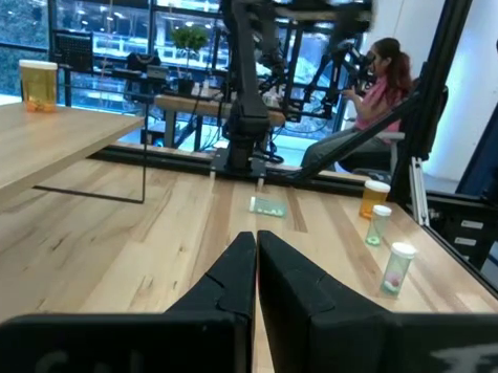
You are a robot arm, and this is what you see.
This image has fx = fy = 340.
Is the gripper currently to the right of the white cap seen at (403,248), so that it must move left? no
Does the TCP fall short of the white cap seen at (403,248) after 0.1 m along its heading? yes
